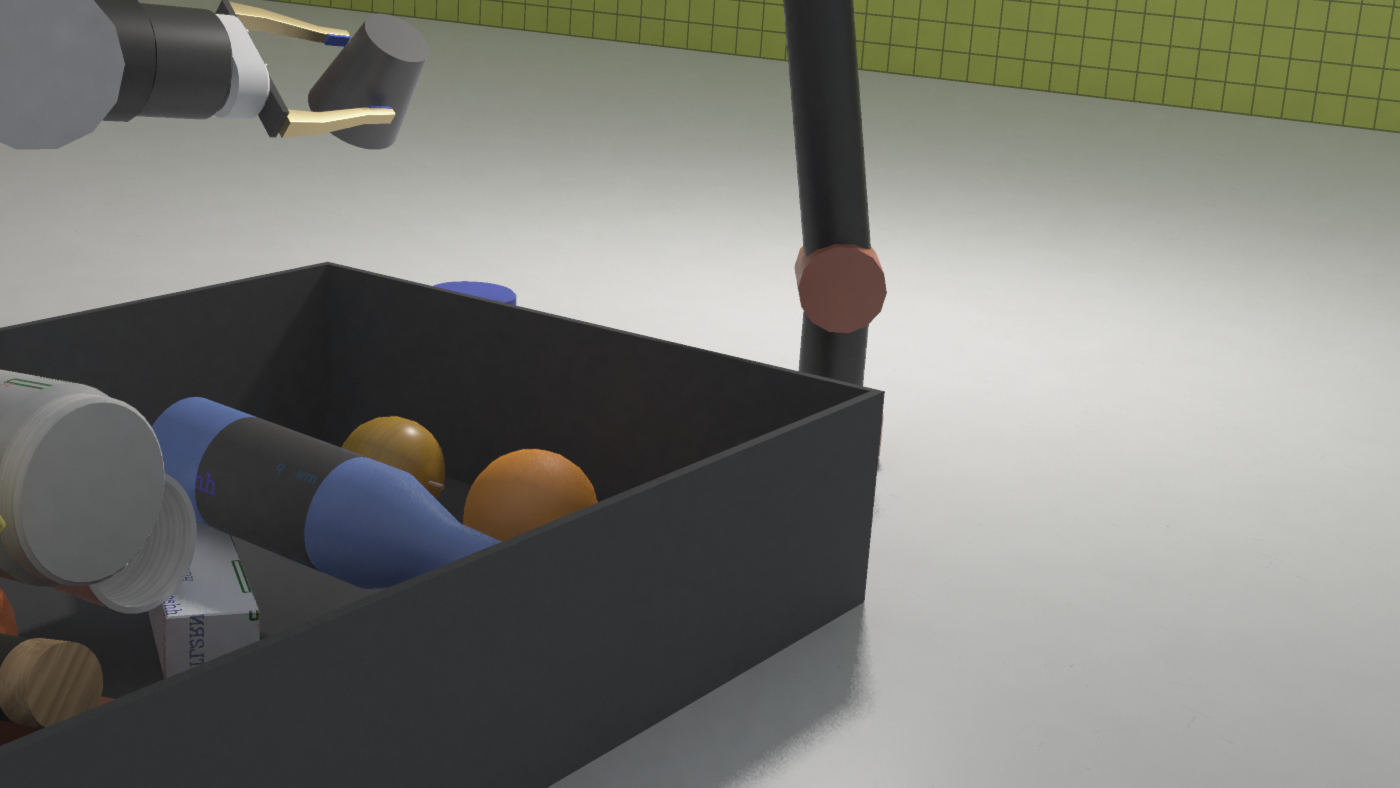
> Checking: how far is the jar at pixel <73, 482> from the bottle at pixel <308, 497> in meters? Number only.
0.173
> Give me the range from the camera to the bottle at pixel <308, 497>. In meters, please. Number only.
0.945
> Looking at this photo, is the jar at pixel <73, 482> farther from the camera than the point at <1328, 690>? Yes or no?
no
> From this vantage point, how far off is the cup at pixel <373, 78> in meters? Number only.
1.407
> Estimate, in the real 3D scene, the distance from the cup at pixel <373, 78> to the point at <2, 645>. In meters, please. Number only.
0.796
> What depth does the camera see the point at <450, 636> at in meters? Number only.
0.769
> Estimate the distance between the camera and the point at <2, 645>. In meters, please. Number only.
0.674
